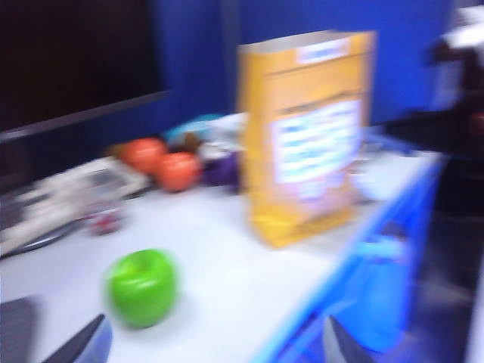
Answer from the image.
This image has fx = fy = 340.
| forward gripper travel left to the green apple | 20.6cm |
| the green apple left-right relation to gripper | left |
